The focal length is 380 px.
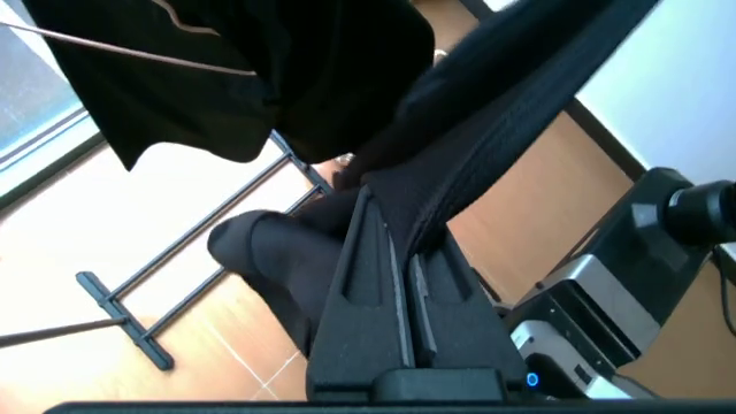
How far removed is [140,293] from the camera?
118.0cm

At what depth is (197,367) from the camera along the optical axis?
1.164 metres

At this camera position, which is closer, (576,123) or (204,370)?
(204,370)

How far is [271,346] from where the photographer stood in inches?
48.10

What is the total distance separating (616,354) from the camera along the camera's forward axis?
0.512m

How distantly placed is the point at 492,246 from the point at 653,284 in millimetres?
903

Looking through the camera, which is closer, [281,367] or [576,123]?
[281,367]

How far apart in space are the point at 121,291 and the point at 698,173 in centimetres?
202.1

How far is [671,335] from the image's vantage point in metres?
1.445

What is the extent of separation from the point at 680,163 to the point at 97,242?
2.055 m

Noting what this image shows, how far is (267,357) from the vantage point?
1212 mm

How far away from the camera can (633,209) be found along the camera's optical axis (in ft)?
1.795

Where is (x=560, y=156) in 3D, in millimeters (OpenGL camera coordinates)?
(825, 206, -1547)

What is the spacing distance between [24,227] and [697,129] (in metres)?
2.219

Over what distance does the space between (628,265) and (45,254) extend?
4.959 feet

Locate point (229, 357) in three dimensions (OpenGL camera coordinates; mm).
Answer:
(-431, -486, -1190)

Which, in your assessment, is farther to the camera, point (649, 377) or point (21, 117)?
point (649, 377)

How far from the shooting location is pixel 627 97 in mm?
1346

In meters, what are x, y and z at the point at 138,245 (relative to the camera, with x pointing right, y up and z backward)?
(-0.736, -0.129, -1.210)

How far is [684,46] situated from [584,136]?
19.87 inches

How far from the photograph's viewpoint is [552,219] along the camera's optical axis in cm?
147.8
